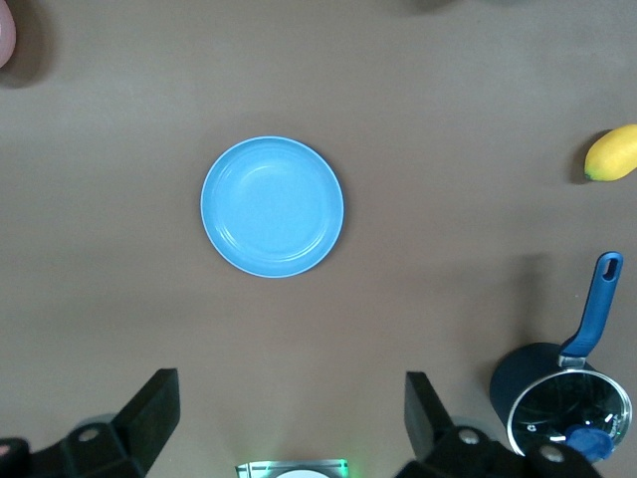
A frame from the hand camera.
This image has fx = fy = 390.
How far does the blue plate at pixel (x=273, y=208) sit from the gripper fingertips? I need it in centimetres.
40.9
